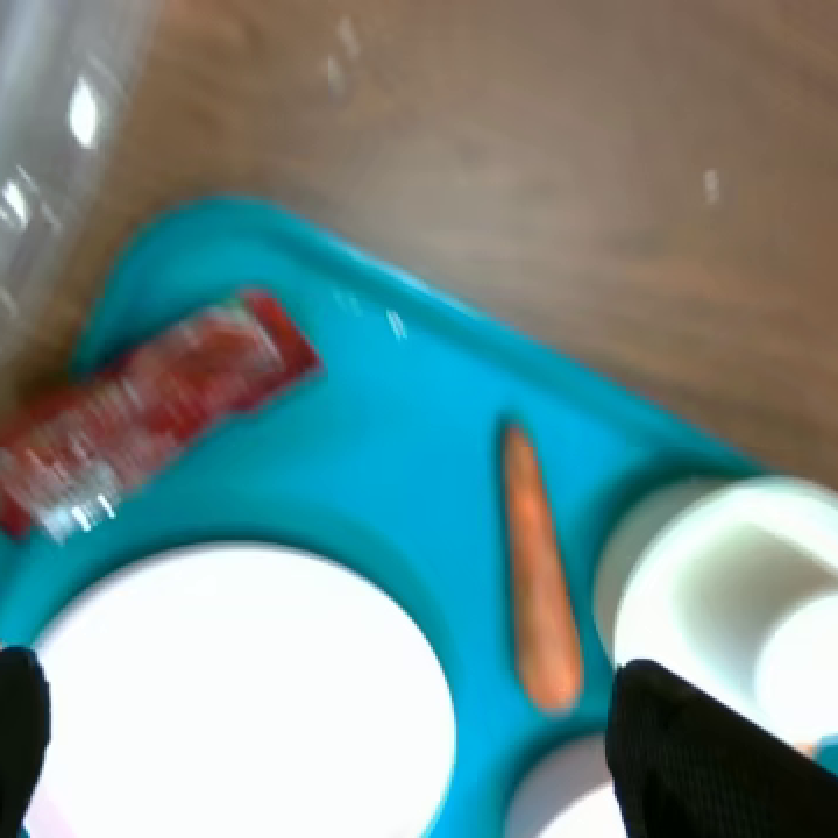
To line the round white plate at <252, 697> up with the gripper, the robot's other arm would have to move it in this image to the right.
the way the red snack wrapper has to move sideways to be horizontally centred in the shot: right.
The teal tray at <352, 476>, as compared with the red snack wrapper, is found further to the right in the image.
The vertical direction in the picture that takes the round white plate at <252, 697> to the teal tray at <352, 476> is up.
